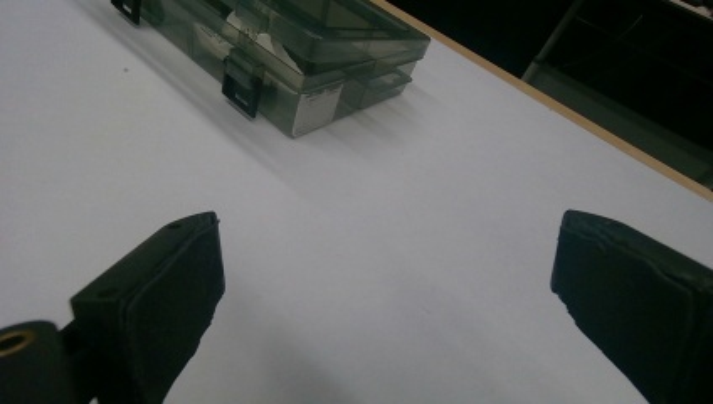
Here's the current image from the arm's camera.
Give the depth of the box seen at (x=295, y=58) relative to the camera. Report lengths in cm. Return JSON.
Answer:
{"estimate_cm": 18.2}
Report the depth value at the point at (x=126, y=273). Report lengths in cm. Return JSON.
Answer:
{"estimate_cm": 6.2}
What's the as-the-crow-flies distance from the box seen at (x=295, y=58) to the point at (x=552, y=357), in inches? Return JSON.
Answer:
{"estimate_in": 7.3}
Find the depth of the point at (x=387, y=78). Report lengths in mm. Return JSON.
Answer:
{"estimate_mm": 232}
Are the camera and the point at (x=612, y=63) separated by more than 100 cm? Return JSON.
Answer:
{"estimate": true}
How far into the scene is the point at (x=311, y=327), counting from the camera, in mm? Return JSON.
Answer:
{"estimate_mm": 140}
